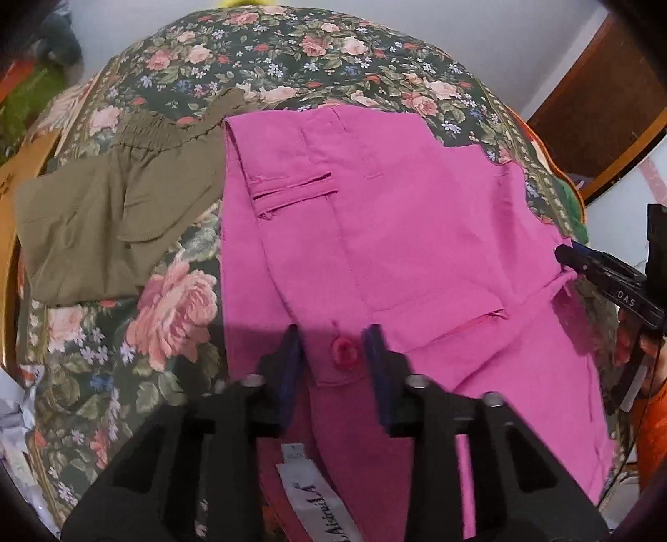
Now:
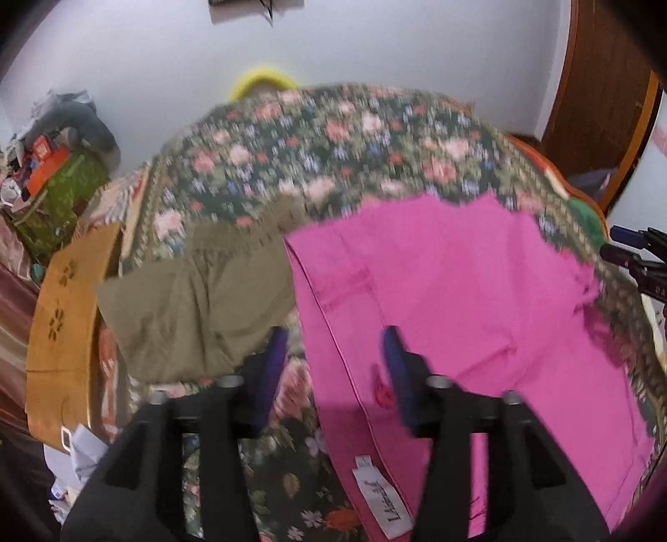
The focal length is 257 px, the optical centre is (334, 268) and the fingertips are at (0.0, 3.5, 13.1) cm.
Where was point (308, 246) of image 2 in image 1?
[254, 132]
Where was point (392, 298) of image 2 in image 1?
[357, 219]
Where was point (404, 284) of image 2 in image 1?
[375, 204]
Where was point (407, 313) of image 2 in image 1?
[375, 241]
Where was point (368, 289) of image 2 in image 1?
[328, 200]
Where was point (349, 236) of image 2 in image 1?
[311, 130]
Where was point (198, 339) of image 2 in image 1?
[103, 248]
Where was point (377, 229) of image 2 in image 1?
[347, 131]
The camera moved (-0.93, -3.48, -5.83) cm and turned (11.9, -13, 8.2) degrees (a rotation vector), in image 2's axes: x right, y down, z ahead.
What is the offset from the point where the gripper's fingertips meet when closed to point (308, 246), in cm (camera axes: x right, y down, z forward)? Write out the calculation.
Match in image 1: (254, 132)
Lens distortion: too large to triangulate
Estimated depth ≈ 21.5 cm
Right of the camera = (x - centre x) * depth / focal length = (308 - 334) * 21.5 / 257 = -2.2 cm
Down from the camera = (y - centre y) * depth / focal length = (246 - 268) * 21.5 / 257 = -1.8 cm
Offset = (right, down, depth) - fingertips = (-2.2, -1.8, 21.5) - (0.0, 3.5, 13.1) = (-2.2, -5.3, 8.4) cm
Is that point where the fingertips would close? no
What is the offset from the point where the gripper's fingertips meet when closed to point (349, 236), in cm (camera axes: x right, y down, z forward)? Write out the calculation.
Match in image 1: (311, 130)
Lens distortion: too large to triangulate
Estimated depth ≈ 22.4 cm
Right of the camera = (x - centre x) * depth / focal length = (349 - 334) * 22.4 / 257 = 1.3 cm
Down from the camera = (y - centre y) * depth / focal length = (236 - 268) * 22.4 / 257 = -2.8 cm
Offset = (right, down, depth) - fingertips = (1.3, -2.8, 22.4) - (0.0, 3.5, 13.1) = (1.3, -6.3, 9.3) cm
Is that point where the fingertips would close? no
